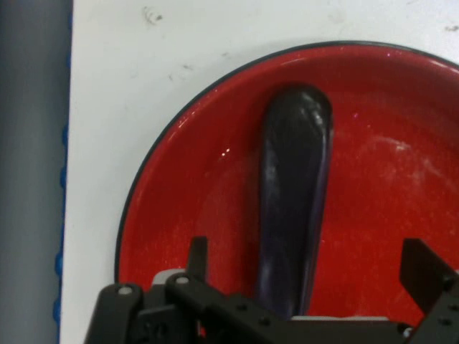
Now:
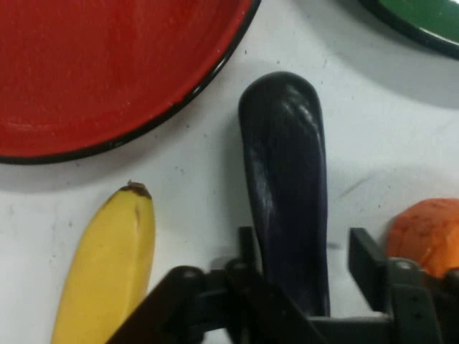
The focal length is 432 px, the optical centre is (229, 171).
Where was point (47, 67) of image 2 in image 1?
out of view
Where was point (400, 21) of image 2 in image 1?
out of view
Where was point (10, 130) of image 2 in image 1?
out of view
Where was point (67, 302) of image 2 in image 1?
out of view
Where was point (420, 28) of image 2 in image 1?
out of view
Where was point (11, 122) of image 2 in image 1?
out of view
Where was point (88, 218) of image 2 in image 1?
out of view
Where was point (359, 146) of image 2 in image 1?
out of view
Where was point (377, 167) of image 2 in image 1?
out of view
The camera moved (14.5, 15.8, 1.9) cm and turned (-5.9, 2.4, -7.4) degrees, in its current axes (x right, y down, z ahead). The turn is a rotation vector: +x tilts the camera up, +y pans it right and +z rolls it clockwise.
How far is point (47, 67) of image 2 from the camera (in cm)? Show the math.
Match in image 1: out of view, so can't triangulate
Depth: about 24.0 cm
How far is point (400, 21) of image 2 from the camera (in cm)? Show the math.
Match in image 1: out of view, so can't triangulate
Depth: about 20.2 cm
